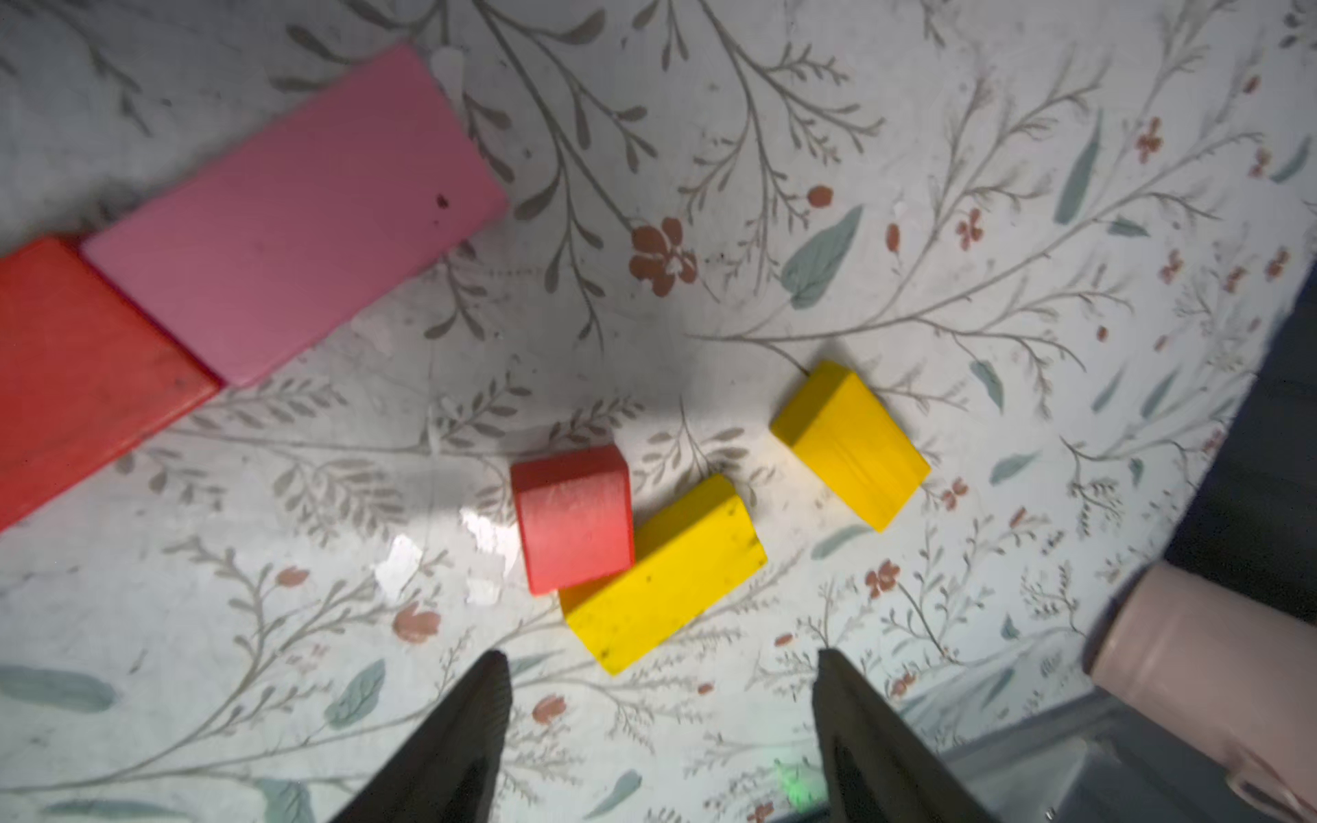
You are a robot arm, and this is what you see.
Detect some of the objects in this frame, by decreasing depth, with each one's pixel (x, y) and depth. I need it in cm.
1. yellow block: [835, 424]; 14.1 cm
2. yellow block: [700, 547]; 13.7 cm
3. red block: [573, 509]; 11.7 cm
4. pink block: [280, 240]; 7.9 cm

